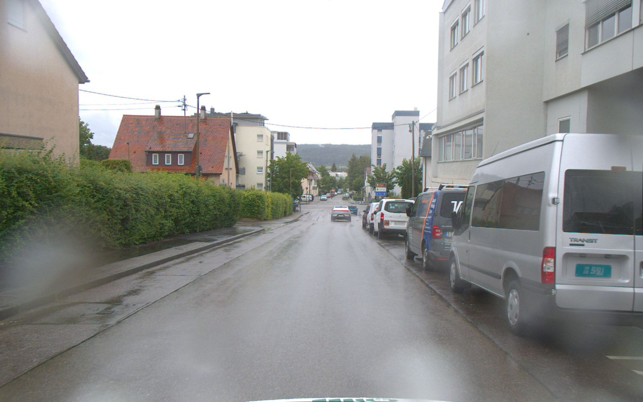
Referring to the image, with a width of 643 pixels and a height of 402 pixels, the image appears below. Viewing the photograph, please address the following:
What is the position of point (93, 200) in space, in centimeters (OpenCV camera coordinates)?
(-575, 6, 1337)

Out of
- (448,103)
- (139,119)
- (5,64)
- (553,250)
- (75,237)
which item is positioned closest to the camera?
(553,250)

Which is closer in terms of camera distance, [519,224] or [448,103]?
[519,224]

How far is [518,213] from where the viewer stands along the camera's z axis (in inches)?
240

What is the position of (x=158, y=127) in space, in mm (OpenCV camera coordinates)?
(-16211, -6426, 52158)

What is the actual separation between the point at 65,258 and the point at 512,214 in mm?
10672

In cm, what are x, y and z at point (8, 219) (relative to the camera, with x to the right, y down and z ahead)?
(-617, 40, 1048)

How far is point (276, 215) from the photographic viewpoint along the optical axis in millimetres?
54187

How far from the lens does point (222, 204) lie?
2819 centimetres

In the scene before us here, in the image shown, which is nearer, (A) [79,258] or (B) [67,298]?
(B) [67,298]

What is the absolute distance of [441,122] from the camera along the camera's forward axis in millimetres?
41223

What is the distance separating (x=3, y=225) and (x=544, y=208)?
386 inches

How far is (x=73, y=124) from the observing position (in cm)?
2155

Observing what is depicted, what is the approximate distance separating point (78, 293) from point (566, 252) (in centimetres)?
761

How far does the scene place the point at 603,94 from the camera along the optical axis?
2222 cm

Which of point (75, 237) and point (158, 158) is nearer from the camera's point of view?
point (75, 237)

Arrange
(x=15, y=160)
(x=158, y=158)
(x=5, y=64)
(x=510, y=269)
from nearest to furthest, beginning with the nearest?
(x=510, y=269) < (x=15, y=160) < (x=5, y=64) < (x=158, y=158)

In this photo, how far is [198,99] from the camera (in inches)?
969

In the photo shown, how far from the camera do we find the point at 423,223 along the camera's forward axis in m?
12.6

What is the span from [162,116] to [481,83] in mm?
33655

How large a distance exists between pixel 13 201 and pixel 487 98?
2299cm

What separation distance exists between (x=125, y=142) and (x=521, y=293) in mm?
49632

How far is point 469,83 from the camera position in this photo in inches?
1299
